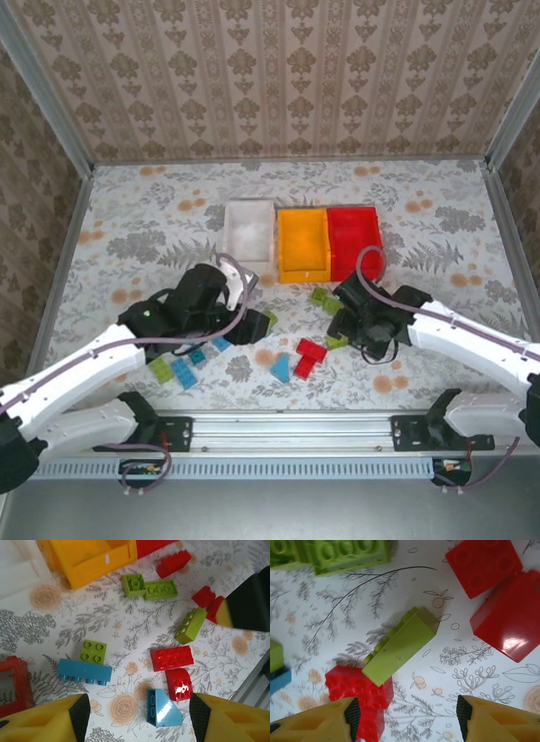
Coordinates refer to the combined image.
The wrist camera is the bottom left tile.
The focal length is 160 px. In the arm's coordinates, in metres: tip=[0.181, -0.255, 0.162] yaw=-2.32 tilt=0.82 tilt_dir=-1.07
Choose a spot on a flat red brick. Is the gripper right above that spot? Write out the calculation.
Flat red brick: at (171, 658)
Going straight down, the gripper lands at: (104, 697)
Gap right in the image ~ 0.096 m
Gap up in the image ~ 0.057 m
Image right, in the arm's axes = (cos(yaw), sin(yaw)) = (cos(-2.32), sin(-2.32)) = (-0.681, -0.732)
Image up, in the arm's axes = (-sin(yaw), cos(yaw)) = (0.732, -0.681)
Move = gap right * image right + gap up * image up = 0.096 * (-0.681, -0.732) + 0.057 * (0.732, -0.681) = (-0.024, -0.109) m
Goal = tip + move = (0.181, -0.255) + (-0.024, -0.109) = (0.157, -0.364) m
Length of the move = sqrt((-0.024)**2 + (-0.109)**2) = 0.112 m
Lined up (within 0.02 m)? 0.112 >= 0.02, so no
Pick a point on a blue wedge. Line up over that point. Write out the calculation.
Blue wedge: at (164, 709)
Going straight down, the gripper lands at: (104, 697)
Gap right in the image ~ 0.074 m
Gap up in the image ~ -0.016 m
Image right, in the arm's axes = (cos(yaw), sin(yaw)) = (cos(-2.32), sin(-2.32)) = (-0.681, -0.732)
Image up, in the arm's axes = (-sin(yaw), cos(yaw)) = (0.732, -0.681)
Move = gap right * image right + gap up * image up = 0.074 * (-0.681, -0.732) + (-0.016) * (0.732, -0.681) = (-0.062, -0.043) m
Goal = tip + move = (0.181, -0.255) + (-0.062, -0.043) = (0.119, -0.298) m
Length of the move = sqrt((-0.062)**2 + (-0.043)**2) = 0.075 m
Already lined up (within 0.02 m)? 0.075 >= 0.02, so no
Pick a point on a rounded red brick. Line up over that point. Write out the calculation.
Rounded red brick: at (179, 684)
Going straight down, the gripper lands at: (104, 697)
Gap right in the image ~ 0.107 m
Gap up in the image ~ 0.017 m
Image right, in the arm's axes = (cos(yaw), sin(yaw)) = (cos(-2.32), sin(-2.32)) = (-0.681, -0.732)
Image up, in the arm's axes = (-sin(yaw), cos(yaw)) = (0.732, -0.681)
Move = gap right * image right + gap up * image up = 0.107 * (-0.681, -0.732) + 0.017 * (0.732, -0.681) = (-0.060, -0.090) m
Goal = tip + move = (0.181, -0.255) + (-0.060, -0.090) = (0.121, -0.345) m
Length of the move = sqrt((-0.060)**2 + (-0.090)**2) = 0.108 m
Already lined up (within 0.02 m)? 0.108 >= 0.02, so no
